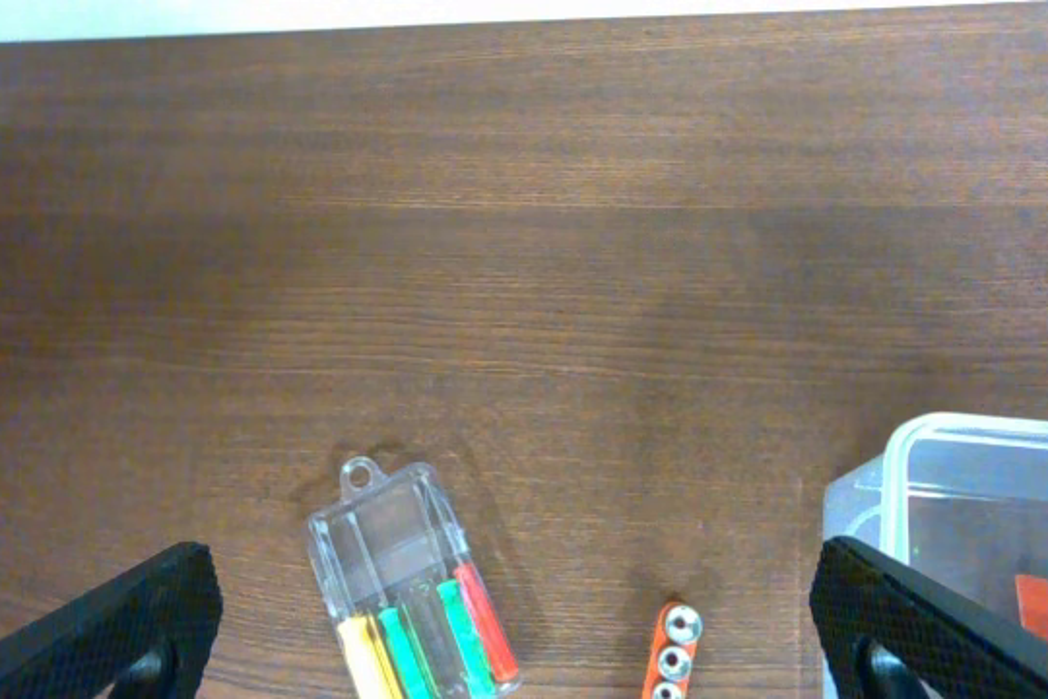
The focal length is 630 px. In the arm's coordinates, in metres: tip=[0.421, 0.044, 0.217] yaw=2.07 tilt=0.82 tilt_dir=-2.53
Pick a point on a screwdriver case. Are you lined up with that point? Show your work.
Screwdriver case: at (422, 637)
Where the gripper would land, going straight down: (567, 586)
Error right in the picture: about -0.068 m
Error up in the picture: about -0.024 m
Picture right, in the arm's axes = (cos(yaw), sin(yaw)) = (cos(2.07), sin(2.07)) = (-0.479, 0.878)
Picture up, in the arm's axes = (-sin(yaw), cos(yaw)) = (-0.878, -0.479)
Move = error right * picture right + error up * picture up = -0.068 * (-0.479, 0.878) + (-0.024) * (-0.878, -0.479) = (0.054, -0.048) m
New position = tip + move = (0.421, 0.044) + (0.054, -0.048) = (0.475, -0.004) m
Distance to move = sqrt(0.054^2 + (-0.048)^2) = 0.072 m
Lined up (within 0.02 m)? 0.072 >= 0.02, so no
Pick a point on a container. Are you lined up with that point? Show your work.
Container: at (994, 498)
Where the gripper would land, going straight down: (567, 586)
Error right in the picture: about 0.206 m
Error up in the picture: about 0.041 m
Picture right, in the arm's axes = (cos(yaw), sin(yaw)) = (cos(2.07), sin(2.07)) = (-0.479, 0.878)
Picture up, in the arm's axes = (-sin(yaw), cos(yaw)) = (-0.878, -0.479)
Move = error right * picture right + error up * picture up = 0.206 * (-0.479, 0.878) + 0.041 * (-0.878, -0.479) = (-0.135, 0.161) m
New position = tip + move = (0.421, 0.044) + (-0.135, 0.161) = (0.286, 0.205) m
Distance to move = sqrt((-0.135)^2 + 0.161^2) = 0.210 m
Lined up (within 0.02 m)? 0.210 >= 0.02, so no
